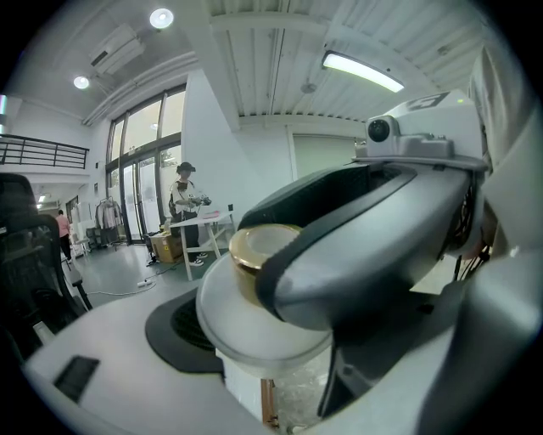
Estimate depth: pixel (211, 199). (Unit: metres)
2.50 meters
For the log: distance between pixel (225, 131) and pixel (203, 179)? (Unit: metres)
1.12 meters
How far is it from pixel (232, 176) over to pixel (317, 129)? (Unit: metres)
2.16 meters
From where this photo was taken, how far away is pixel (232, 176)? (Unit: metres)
2.48 meters
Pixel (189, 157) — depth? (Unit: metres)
2.33 meters
